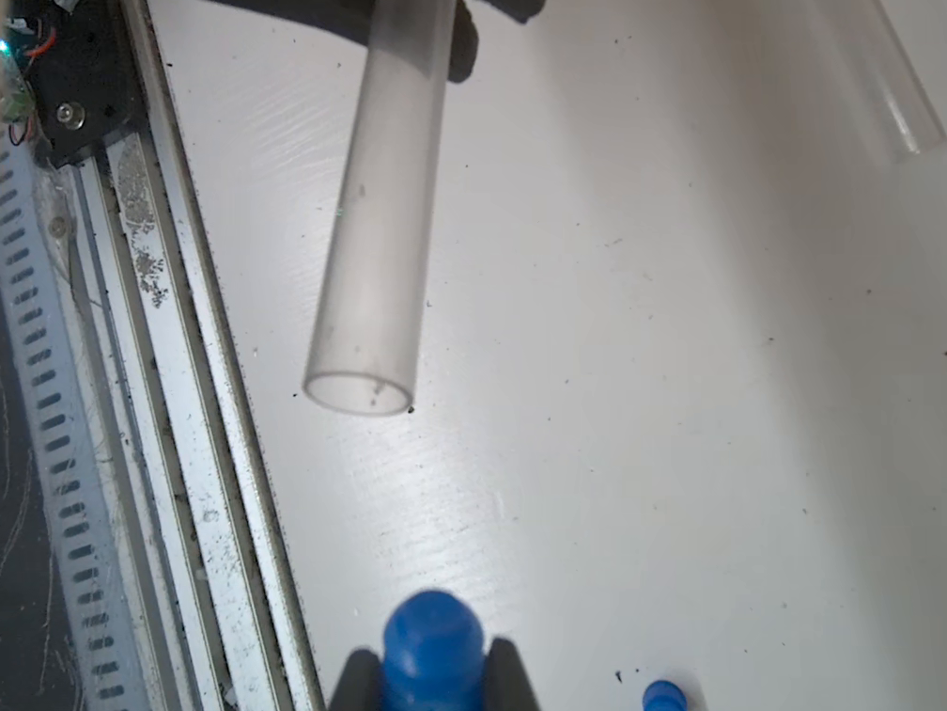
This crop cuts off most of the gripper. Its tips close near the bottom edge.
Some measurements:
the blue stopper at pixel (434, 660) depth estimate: 0.08 meters
